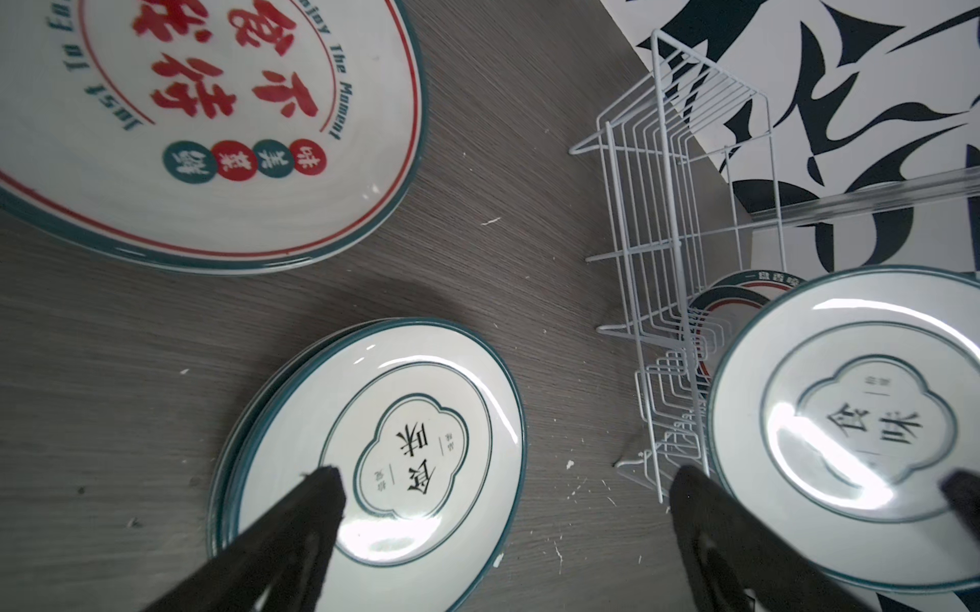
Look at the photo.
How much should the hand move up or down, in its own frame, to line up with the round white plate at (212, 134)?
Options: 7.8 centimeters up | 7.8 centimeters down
7.8 centimeters up
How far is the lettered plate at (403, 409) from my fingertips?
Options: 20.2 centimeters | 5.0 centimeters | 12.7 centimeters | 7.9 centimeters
12.7 centimeters
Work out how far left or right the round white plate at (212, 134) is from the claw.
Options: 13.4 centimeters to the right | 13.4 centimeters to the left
13.4 centimeters to the left
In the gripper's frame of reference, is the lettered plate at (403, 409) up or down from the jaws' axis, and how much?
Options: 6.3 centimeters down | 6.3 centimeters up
6.3 centimeters down
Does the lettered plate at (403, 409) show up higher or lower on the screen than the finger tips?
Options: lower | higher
higher
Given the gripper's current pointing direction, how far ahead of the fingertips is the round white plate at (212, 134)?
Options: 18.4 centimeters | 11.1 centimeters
11.1 centimeters
